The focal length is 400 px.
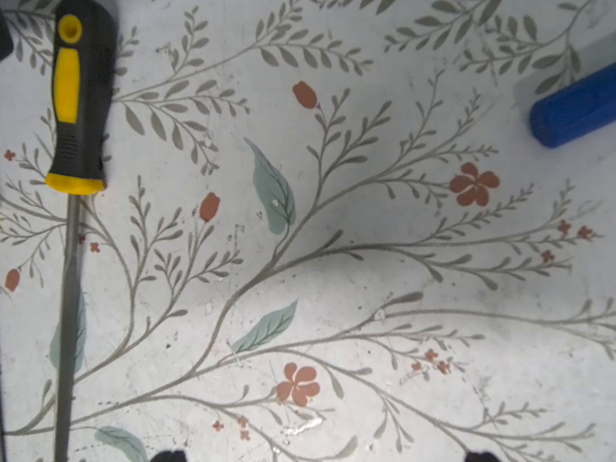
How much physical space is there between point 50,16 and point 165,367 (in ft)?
0.432

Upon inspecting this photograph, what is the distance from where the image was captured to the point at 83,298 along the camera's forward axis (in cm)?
16.3

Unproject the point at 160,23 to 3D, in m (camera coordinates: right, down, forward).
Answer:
(-0.053, -0.070, 0.152)

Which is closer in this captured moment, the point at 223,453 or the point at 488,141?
the point at 488,141

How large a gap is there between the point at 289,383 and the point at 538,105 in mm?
124

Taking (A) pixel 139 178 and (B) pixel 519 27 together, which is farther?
(A) pixel 139 178

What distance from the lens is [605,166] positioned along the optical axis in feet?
0.424

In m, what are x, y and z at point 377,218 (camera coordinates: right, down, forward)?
(0.025, -0.004, 0.142)

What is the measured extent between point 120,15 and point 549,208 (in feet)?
0.546

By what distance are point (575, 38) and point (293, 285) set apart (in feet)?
0.401

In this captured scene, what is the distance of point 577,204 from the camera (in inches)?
5.16

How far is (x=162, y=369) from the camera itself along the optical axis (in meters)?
0.159

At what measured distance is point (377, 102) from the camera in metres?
0.141

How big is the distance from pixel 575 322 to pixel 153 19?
18.0 centimetres

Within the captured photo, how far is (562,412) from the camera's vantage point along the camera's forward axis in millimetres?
135

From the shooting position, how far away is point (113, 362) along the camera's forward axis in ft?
0.531

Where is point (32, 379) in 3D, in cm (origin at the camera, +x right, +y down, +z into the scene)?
(-11.1, 5.7, 16.8)

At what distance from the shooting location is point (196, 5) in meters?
0.150

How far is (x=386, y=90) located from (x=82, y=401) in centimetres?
16.2

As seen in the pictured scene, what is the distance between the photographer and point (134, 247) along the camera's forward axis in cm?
15.8
